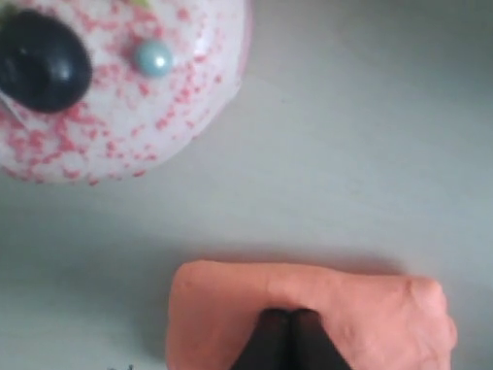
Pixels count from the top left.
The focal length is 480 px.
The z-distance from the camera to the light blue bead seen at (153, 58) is 7.6 cm.
